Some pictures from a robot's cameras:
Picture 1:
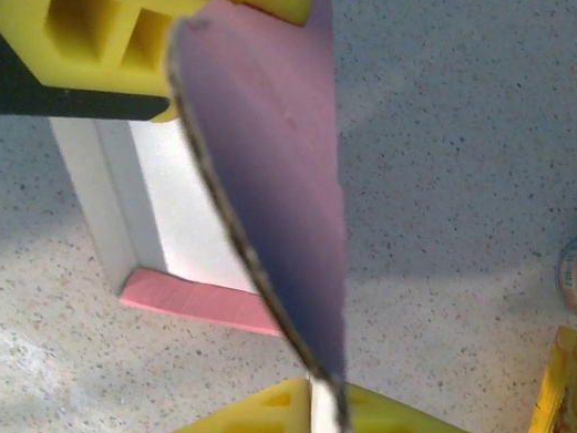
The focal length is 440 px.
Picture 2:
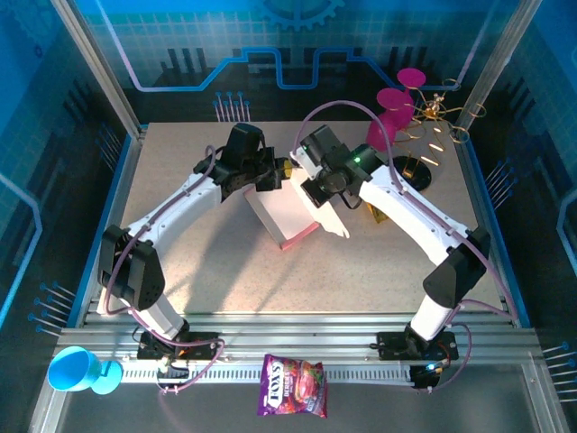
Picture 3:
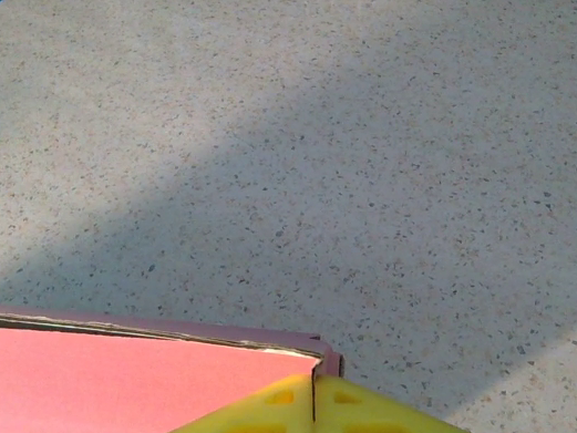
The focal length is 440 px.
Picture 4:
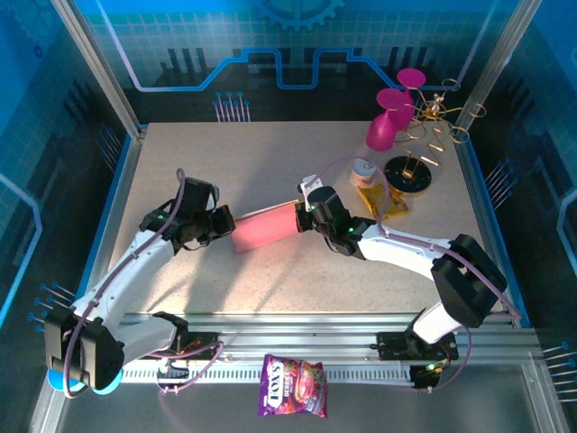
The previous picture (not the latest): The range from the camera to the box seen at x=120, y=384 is 0.09 m.
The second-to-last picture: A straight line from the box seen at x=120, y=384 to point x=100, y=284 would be 0.21 m long.
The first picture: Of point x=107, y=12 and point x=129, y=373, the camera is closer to point x=107, y=12.
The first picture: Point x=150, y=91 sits 0.08 m from the camera.
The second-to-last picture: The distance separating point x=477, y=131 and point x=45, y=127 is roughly 0.35 m.
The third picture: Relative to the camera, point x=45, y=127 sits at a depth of 0.38 m.
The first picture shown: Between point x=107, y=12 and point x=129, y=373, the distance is 0.30 m.
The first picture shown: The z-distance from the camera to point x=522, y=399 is 0.32 m.
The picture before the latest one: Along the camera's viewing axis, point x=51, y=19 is 0.48 m out.
